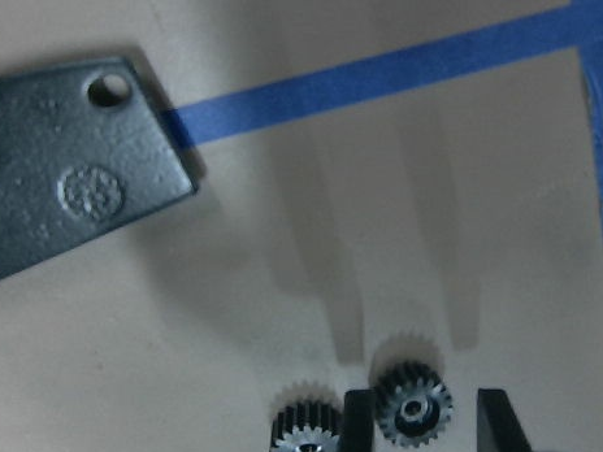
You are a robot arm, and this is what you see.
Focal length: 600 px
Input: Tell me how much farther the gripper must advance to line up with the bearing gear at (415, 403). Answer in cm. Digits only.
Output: 1.4
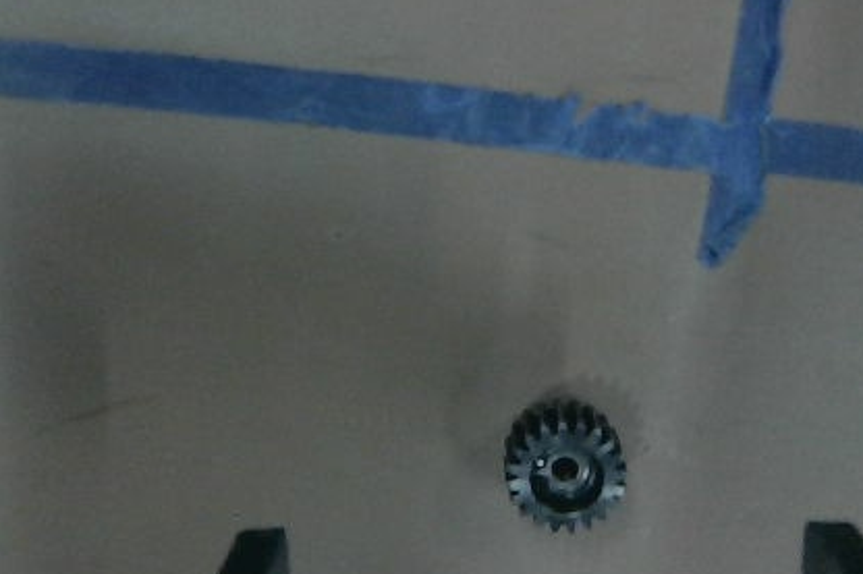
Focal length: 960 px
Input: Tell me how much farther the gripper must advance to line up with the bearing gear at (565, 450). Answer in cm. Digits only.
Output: 1.4
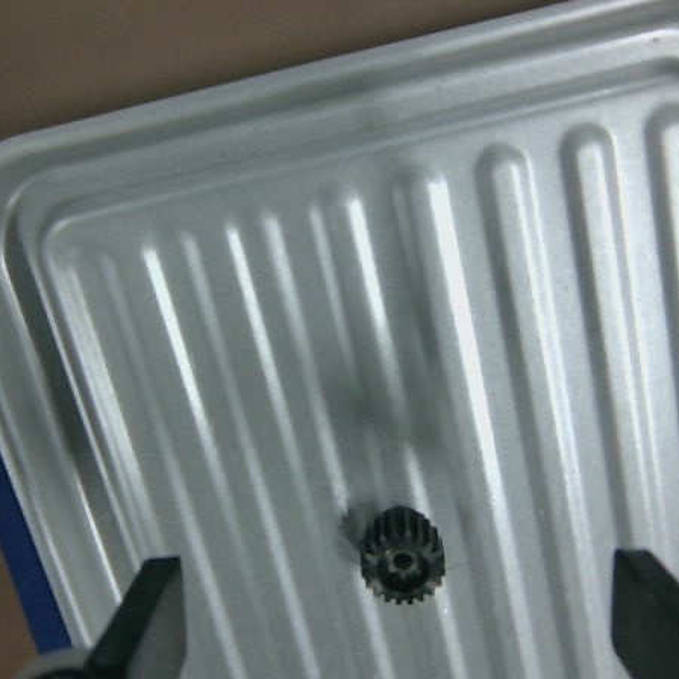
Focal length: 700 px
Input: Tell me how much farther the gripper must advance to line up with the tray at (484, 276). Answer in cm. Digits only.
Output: 1.9
